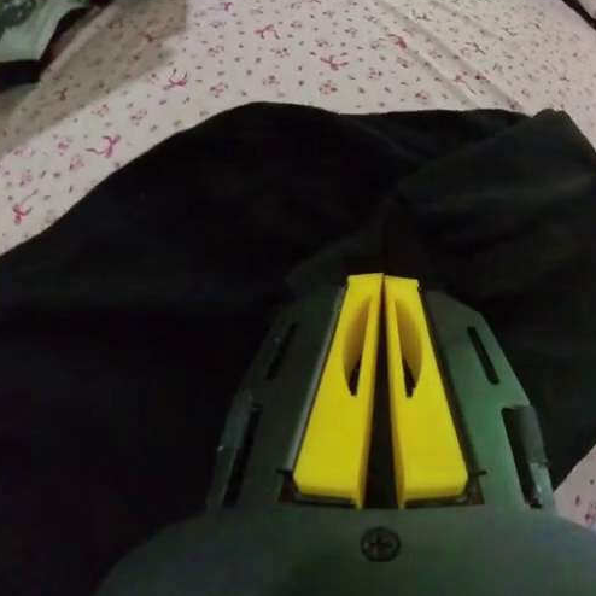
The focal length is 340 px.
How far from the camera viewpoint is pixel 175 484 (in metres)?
0.18

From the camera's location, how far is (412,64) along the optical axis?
0.33m

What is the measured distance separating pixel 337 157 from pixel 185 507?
0.833 feet

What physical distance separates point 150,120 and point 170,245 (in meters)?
0.17

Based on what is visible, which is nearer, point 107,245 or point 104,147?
point 107,245

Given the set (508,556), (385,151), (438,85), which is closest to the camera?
(508,556)

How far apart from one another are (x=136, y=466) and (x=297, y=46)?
42.1cm

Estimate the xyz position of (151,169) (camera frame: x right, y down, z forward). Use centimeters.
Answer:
(-11.0, -9.0, 23.1)

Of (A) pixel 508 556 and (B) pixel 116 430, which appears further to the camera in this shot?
(B) pixel 116 430

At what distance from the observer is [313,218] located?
22.8cm

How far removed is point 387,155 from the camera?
0.24 metres

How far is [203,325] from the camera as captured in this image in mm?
204

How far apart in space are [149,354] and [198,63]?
316mm

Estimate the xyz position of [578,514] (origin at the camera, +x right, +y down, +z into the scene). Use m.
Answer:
(0.217, 0.188, 0.181)

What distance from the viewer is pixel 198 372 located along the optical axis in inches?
7.85

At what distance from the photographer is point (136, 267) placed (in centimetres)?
21.4

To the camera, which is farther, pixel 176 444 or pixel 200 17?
pixel 200 17

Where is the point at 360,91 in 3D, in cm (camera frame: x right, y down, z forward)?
(5.5, -21.3, 30.8)

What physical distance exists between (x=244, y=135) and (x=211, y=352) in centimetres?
15.8

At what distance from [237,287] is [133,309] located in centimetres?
6.6

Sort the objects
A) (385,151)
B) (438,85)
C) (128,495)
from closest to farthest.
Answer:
1. (128,495)
2. (385,151)
3. (438,85)

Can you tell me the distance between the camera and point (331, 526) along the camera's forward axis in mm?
51

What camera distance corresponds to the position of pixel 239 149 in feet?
0.79
